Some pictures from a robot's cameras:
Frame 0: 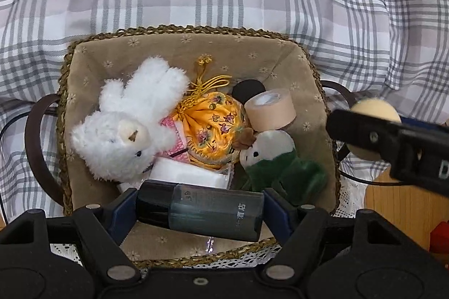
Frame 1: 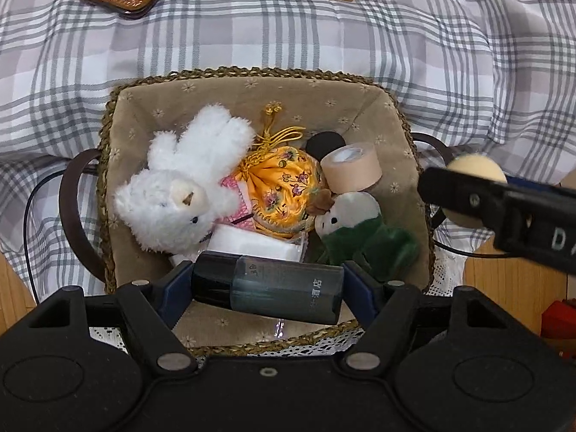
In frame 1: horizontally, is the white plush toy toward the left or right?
Left
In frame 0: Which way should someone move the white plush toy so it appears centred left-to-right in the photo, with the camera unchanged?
Right
